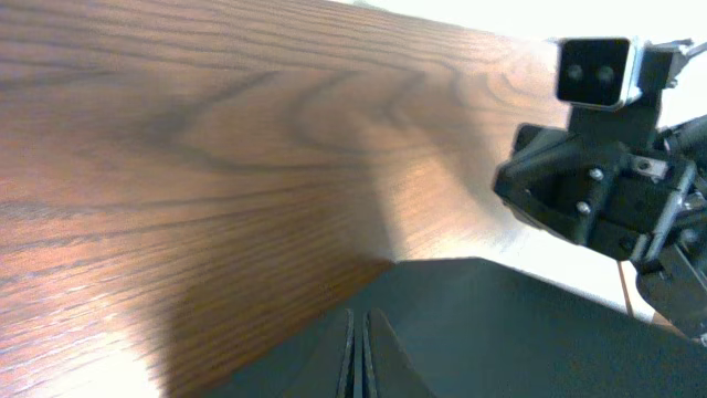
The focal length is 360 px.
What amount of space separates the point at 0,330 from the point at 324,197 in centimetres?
19.0

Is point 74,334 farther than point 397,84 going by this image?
No

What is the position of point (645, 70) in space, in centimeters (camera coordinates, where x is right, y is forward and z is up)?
(16.7, 20.5, 7.5)

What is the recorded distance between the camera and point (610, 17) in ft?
2.07

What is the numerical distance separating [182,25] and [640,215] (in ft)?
0.98

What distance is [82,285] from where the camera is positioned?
173 mm

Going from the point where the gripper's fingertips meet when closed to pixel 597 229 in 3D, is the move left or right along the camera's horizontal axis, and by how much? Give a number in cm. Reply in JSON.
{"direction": "right", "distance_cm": 14.8}

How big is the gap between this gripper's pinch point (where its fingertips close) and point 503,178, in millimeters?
135

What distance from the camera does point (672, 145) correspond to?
23.1 centimetres

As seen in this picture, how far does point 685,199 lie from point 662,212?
0.214ft

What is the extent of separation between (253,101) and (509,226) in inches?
15.11

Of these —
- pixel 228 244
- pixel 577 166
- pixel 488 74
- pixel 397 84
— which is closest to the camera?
pixel 577 166

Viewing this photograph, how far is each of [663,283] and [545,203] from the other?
0.398 ft

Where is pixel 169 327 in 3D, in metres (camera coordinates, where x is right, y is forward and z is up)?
(-0.102, 0.195, -0.070)

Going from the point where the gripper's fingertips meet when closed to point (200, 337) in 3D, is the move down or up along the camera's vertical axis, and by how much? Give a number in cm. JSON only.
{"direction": "down", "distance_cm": 4.6}

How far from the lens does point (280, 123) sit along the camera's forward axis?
10.34 inches

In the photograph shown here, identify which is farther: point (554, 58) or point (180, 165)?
point (554, 58)

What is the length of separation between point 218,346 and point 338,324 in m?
0.16

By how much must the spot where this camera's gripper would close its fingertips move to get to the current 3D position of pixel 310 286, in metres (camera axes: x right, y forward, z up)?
(-0.032, 0.165, -0.030)

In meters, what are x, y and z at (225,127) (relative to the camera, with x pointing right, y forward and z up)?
(-0.085, 0.234, 0.047)

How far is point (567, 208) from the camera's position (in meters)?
0.22

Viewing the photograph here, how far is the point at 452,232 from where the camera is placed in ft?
1.29

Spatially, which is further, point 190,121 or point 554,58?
point 554,58

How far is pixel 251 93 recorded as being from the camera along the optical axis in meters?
0.25

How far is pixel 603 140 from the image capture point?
212mm

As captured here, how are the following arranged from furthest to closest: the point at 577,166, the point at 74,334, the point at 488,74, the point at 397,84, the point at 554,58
the point at 554,58, the point at 488,74, the point at 397,84, the point at 577,166, the point at 74,334

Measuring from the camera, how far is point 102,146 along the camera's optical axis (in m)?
0.19
